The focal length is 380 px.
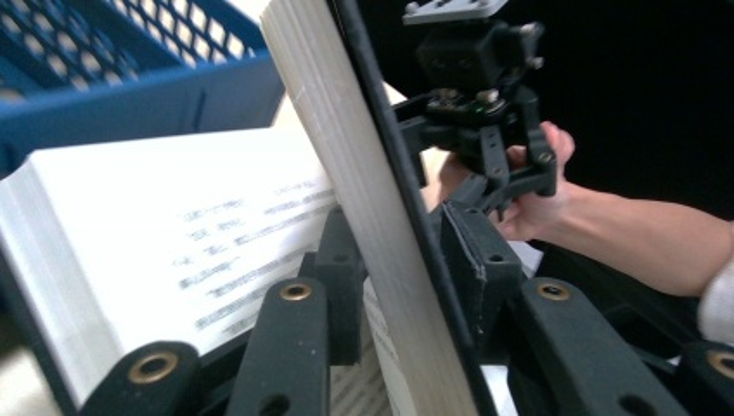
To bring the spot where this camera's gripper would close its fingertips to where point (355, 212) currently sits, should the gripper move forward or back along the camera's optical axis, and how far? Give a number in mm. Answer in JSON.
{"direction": "back", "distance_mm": 33}

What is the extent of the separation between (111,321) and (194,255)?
0.071 ft

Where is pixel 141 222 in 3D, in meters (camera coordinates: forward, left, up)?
(0.088, 0.053, -0.003)

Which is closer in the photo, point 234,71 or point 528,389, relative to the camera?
point 528,389

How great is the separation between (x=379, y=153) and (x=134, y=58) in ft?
0.60

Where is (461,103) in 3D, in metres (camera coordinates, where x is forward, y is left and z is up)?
(0.231, -0.058, 0.064)

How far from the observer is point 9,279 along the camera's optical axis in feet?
0.27

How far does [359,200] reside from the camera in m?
0.08

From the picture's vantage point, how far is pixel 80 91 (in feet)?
0.42

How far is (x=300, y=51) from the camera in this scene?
0.08 metres

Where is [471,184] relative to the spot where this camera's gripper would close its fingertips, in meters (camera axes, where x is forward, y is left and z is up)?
(0.066, -0.040, 0.019)

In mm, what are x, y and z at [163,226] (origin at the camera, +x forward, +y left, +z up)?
(91, 49, -4)

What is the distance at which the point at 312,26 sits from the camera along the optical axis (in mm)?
75

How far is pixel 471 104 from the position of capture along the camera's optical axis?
0.739ft

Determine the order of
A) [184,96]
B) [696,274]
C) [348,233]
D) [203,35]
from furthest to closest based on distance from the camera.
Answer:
[696,274]
[203,35]
[184,96]
[348,233]

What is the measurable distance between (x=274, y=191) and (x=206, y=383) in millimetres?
72

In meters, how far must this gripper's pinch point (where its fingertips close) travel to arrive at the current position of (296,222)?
0.03

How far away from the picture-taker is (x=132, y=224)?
87 millimetres

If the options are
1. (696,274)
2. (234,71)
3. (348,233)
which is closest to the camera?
(348,233)

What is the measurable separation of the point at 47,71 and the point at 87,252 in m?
0.21

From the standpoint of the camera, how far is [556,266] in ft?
1.39

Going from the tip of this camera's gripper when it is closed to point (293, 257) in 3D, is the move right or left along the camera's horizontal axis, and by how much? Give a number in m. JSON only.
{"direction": "left", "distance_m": 0.032}

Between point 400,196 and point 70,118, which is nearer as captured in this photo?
point 400,196

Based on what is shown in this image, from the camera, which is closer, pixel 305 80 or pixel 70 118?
pixel 305 80

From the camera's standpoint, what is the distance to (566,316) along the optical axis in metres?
0.06

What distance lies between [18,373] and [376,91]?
0.18m

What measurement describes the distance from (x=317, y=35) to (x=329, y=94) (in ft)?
0.04
